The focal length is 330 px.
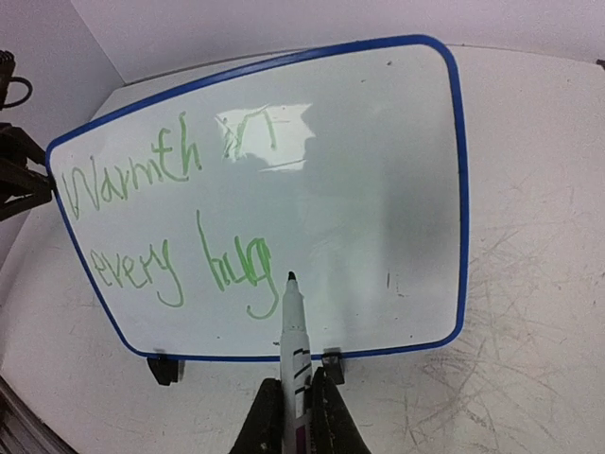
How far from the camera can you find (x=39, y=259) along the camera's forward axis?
0.45 metres

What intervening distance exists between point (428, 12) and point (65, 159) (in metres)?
0.57

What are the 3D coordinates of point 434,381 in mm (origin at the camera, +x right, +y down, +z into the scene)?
(112, 123, 228)

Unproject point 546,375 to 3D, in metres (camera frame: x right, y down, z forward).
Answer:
(0.210, 0.123, 0.198)

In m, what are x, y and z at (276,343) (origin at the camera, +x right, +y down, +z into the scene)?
(-0.015, 0.090, 0.244)

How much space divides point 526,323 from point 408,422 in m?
0.13

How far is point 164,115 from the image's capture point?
17.7cm

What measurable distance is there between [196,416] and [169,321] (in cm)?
9.8

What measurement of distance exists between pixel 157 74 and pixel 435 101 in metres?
0.81

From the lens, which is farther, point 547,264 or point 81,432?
point 81,432

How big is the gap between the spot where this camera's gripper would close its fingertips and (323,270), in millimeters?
121

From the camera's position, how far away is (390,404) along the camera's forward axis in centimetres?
22.9

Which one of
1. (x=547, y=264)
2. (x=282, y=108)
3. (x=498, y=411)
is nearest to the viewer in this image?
(x=282, y=108)

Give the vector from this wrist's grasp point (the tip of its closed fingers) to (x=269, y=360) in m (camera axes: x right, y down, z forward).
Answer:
(-0.024, 0.059, 0.164)

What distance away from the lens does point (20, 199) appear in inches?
7.93

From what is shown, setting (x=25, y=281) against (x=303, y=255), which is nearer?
(x=303, y=255)

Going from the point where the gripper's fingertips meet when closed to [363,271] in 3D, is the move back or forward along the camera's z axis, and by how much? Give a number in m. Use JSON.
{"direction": "forward", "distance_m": 0.114}

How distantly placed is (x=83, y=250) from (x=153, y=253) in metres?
0.07

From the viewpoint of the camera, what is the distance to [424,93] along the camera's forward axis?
0.15 meters

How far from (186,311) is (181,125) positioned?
5.73 inches

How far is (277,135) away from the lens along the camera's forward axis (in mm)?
176

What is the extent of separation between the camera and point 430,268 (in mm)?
200

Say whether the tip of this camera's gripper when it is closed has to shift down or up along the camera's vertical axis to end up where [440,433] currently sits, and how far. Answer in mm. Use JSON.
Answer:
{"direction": "down", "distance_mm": 110}

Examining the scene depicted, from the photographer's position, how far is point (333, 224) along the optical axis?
19.6 cm

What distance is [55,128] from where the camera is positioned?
607 millimetres

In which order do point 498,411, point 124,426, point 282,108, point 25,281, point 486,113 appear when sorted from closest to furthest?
point 282,108 < point 498,411 < point 124,426 < point 486,113 < point 25,281

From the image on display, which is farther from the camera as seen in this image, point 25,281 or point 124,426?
point 25,281
